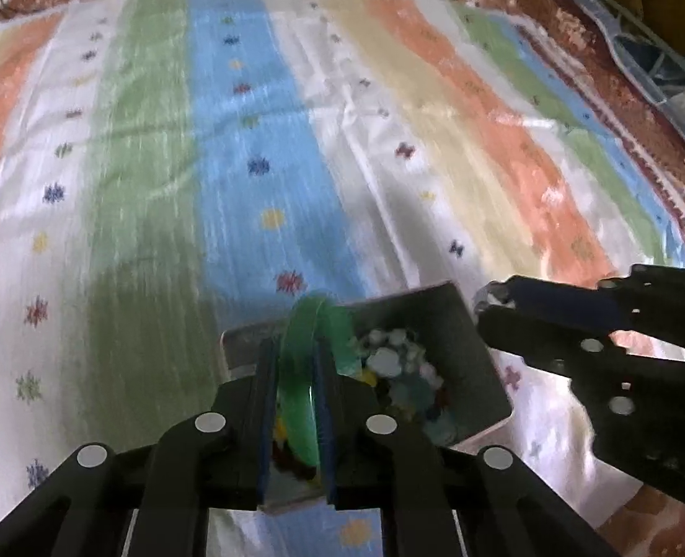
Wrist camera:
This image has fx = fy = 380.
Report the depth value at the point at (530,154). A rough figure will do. About 42 cm
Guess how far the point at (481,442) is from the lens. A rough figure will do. About 23 cm
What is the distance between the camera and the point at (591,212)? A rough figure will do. About 41 cm
